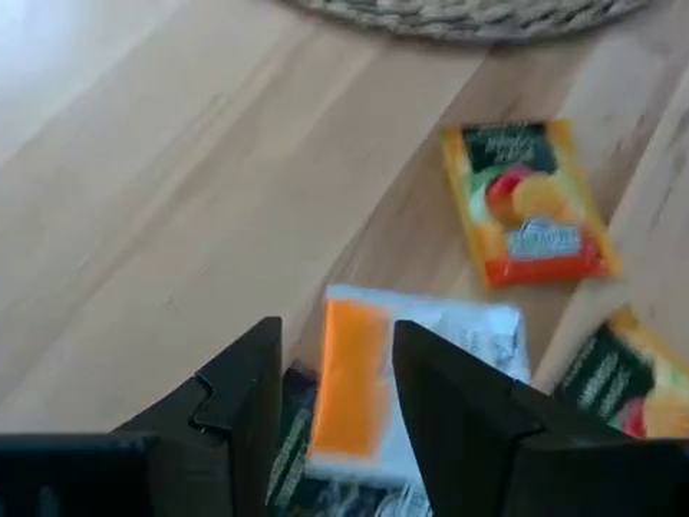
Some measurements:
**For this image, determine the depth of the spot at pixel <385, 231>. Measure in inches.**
approximately 7.8 inches

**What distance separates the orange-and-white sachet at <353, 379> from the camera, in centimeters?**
approximately 16.8 centimeters

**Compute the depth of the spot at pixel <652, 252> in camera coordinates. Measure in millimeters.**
approximately 218 millimeters

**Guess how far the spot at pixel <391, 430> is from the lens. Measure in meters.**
approximately 0.164 meters

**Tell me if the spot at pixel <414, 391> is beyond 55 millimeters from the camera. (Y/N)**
Y

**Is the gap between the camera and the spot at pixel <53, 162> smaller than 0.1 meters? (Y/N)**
N

